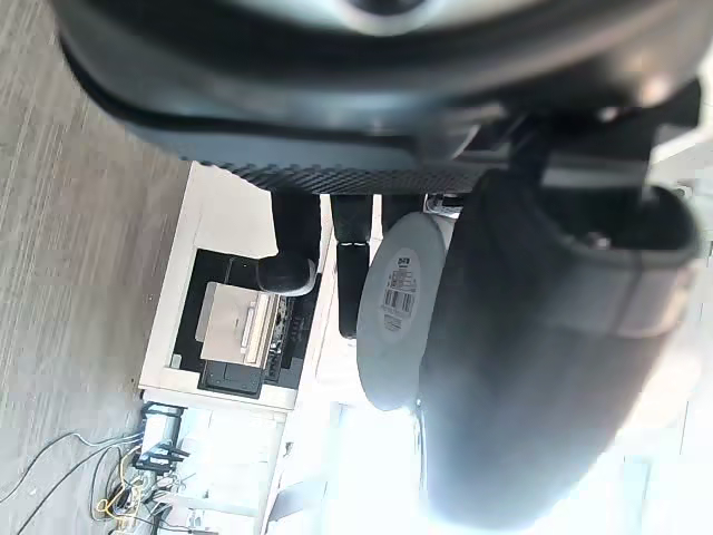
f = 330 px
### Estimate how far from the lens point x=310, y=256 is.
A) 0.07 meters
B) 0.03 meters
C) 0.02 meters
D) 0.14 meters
D) 0.14 meters

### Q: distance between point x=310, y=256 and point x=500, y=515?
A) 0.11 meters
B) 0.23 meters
A) 0.11 meters

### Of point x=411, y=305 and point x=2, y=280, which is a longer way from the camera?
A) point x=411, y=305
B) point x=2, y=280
B) point x=2, y=280

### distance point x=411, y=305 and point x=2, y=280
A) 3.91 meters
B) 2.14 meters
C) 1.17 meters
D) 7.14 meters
C) 1.17 meters

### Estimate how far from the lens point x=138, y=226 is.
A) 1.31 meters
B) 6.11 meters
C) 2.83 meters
A) 1.31 meters

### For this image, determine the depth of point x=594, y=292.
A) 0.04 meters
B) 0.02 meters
A) 0.04 meters

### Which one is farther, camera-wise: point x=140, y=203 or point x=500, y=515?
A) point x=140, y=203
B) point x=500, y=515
A) point x=140, y=203

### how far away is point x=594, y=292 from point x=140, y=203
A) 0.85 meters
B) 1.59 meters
B) 1.59 meters

